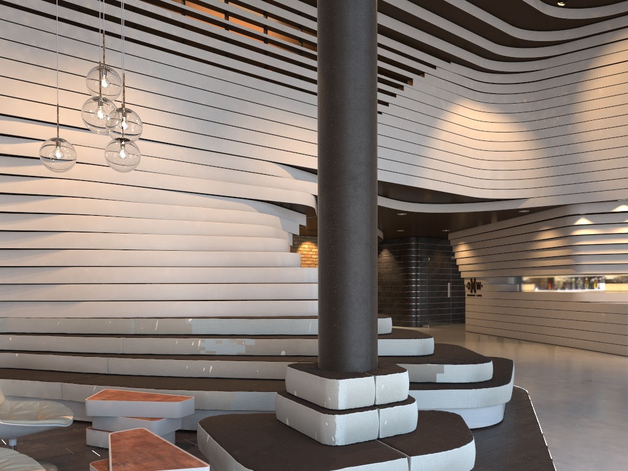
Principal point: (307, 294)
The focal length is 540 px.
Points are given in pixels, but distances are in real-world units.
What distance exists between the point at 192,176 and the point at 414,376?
11.7 feet

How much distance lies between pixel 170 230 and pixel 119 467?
12.7 feet

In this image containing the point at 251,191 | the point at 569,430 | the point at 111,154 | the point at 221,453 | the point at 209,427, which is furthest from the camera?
the point at 251,191

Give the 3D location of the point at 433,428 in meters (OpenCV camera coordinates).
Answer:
(0.77, 0.82, 3.29)

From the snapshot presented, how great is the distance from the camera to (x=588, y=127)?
9.57 meters

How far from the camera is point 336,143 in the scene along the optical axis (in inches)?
127

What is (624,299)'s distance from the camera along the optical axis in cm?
1018

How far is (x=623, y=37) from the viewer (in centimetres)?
916

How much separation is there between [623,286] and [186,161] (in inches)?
339

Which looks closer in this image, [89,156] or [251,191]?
[89,156]

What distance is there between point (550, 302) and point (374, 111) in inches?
367

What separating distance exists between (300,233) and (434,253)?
4.61m

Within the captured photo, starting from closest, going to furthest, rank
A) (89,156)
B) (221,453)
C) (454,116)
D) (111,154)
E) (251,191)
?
(111,154) < (221,453) < (89,156) < (251,191) < (454,116)

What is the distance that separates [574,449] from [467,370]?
3.36ft

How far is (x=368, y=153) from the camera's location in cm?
326

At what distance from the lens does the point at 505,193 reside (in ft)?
33.7

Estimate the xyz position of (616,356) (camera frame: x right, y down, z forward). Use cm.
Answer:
(535, 108, 938)

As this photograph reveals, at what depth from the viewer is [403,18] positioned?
844cm

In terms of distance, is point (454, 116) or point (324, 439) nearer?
point (324, 439)

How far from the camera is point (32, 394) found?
498 centimetres

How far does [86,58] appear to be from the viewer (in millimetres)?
5646

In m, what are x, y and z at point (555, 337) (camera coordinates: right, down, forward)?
(5.10, 0.90, 11.12)

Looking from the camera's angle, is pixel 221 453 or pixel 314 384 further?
pixel 314 384
